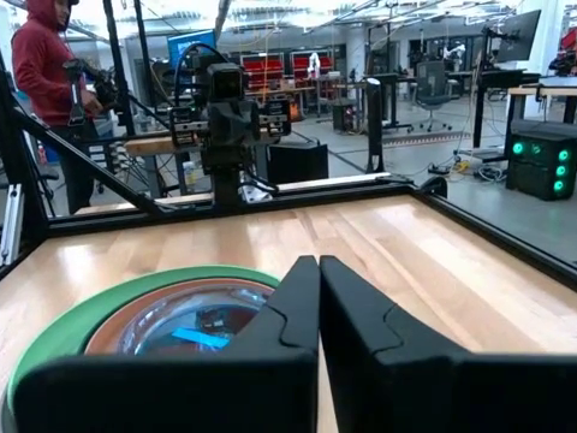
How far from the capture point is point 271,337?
6.3cm

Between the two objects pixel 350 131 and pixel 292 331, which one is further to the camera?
pixel 350 131

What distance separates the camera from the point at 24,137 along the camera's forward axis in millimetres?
669

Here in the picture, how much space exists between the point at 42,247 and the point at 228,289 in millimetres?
474

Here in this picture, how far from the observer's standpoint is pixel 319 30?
4833 millimetres

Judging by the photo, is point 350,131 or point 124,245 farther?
point 350,131

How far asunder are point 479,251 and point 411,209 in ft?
0.638

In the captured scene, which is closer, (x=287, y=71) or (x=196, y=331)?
(x=196, y=331)

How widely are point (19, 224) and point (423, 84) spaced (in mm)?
4811

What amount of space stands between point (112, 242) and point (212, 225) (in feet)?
0.576

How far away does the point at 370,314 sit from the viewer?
7.2cm

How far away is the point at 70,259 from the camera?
2.039 ft

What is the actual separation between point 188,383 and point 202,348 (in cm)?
33.0

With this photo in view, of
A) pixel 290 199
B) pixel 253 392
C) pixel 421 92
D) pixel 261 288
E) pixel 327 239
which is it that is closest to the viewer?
pixel 253 392

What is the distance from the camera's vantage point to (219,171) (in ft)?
2.426

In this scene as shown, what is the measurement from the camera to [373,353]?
61mm

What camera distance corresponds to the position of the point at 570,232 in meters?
2.738

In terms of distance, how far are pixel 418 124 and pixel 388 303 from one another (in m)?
5.355

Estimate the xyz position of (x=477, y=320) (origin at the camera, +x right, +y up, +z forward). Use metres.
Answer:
(0.190, -0.104, 0.394)

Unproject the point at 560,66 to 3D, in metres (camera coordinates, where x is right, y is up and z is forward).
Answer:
(2.475, 1.361, 3.589)

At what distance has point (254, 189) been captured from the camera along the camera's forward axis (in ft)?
2.672

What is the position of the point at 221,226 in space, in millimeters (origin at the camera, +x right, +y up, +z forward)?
(-122, -19, 710)

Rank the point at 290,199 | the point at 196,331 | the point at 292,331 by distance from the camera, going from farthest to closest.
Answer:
the point at 290,199, the point at 196,331, the point at 292,331
